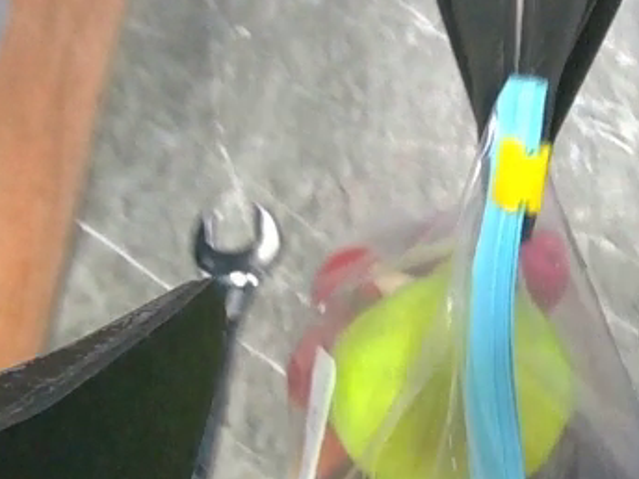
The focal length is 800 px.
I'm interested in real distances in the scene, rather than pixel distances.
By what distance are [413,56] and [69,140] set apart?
208mm

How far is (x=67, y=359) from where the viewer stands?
110mm

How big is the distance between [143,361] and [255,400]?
0.315 metres

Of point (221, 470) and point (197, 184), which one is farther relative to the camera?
point (197, 184)

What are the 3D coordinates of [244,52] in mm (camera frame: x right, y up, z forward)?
(-45, 117, 514)

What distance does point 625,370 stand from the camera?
1.280 ft

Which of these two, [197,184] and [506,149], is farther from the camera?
[197,184]

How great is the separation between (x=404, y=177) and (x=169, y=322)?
0.354 meters

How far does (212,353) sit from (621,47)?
16.93 inches

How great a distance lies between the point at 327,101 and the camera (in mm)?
495

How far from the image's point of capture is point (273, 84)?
503 mm

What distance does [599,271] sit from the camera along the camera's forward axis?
435mm

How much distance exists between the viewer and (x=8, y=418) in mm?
90

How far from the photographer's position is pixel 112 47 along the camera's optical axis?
512 millimetres

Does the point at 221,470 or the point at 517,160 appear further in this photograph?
the point at 221,470

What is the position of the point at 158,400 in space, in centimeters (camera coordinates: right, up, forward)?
(-2.3, -2.3, 12.3)

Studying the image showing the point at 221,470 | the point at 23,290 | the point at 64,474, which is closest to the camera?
the point at 64,474

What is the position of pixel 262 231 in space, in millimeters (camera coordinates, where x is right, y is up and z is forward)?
(-29, 5, 460)

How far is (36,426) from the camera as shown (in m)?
0.091

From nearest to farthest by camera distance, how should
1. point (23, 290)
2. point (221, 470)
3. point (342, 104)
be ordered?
1. point (221, 470)
2. point (23, 290)
3. point (342, 104)

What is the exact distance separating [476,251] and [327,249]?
291 millimetres

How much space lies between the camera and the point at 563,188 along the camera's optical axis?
1.501 ft

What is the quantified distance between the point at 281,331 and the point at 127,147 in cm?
14.8
